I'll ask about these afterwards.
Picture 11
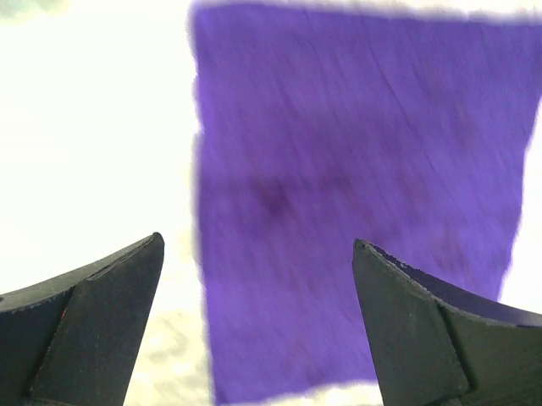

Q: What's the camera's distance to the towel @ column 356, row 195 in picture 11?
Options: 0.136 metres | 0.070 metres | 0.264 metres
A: 0.264 metres
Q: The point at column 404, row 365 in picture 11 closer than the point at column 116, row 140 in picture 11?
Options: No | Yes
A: Yes
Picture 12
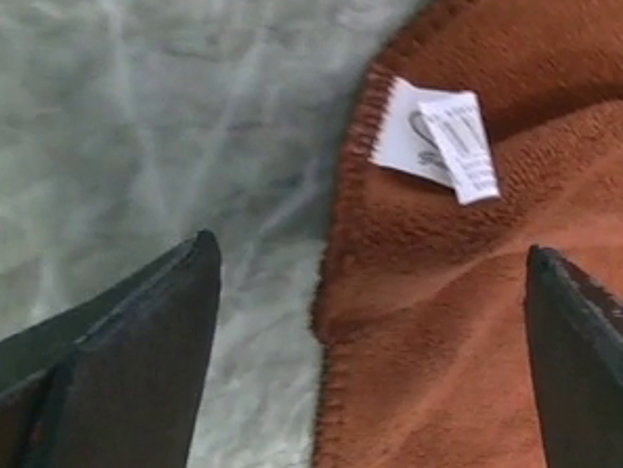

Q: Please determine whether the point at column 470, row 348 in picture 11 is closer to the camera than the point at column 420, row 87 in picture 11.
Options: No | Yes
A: Yes
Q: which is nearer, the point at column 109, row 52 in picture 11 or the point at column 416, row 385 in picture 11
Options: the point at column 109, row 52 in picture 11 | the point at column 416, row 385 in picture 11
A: the point at column 416, row 385 in picture 11
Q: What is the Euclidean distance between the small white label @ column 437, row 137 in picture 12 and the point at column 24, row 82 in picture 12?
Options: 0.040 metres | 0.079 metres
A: 0.079 metres
